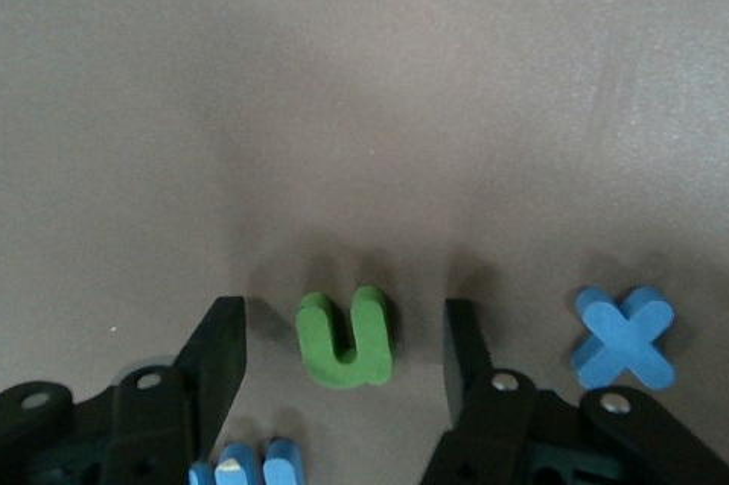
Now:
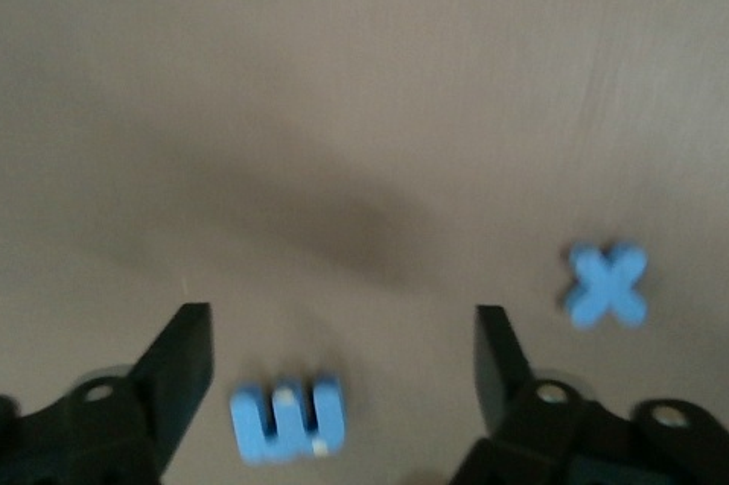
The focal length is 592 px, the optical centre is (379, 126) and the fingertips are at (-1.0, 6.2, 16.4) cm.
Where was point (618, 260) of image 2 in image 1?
[637, 311]
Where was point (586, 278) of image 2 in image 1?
[597, 329]
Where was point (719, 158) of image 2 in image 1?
out of view
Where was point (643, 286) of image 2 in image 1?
[669, 342]
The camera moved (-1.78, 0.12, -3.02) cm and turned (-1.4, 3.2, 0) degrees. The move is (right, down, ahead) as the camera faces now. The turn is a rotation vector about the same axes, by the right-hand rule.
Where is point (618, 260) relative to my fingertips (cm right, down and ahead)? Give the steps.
Match in image 1: (637, 311)
Lens distortion: small
Without the rotation = (637, 311) rotated by (1.4, -3.2, 0) degrees = (597, 291)
Parallax in y = 291 − 260 = 31 px
Pixels from centre = 291 − 126 = 165 px
Depth = (focal length × move down − pixels from centre × move ahead) / parallax = (592 × 0.12 − 165 × (-3.02)) / 31 = (71.04 − (-498.3)) / 31 = 569.34 / 31 = 18.4 cm
Right of the camera = (x − centre x) × depth / focal length = (618 − 379) × 18.4 / 592 = 7.4 cm
Down from the camera = (y − centre y) × depth / focal length = (260 − 126) × 18.4 / 592 = 4.2 cm
Offset = (right, down, depth) − fingertips = (7.4, 4.2, 18.4) − (-1.0, 6.2, 16.4) = (8.4, -2.0, 2.0) cm
Between the fingers? no
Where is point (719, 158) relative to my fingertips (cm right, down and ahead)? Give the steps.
Match in image 1: out of view, so can't triangulate
Estimated depth ≈ 18.4 cm
Right of the camera = (x − centre x) × depth / focal length = (719 − 379) × 18.4 / 592 = 10.6 cm
Down from the camera = (y − centre y) × depth / focal length = (158 − 126) × 18.4 / 592 = 1.0 cm
Offset = (right, down, depth) − fingertips = (10.6, 1.0, 18.4) − (-1.0, 6.2, 16.4) = (11.6, -5.2, 2.0) cm
Between the fingers? no
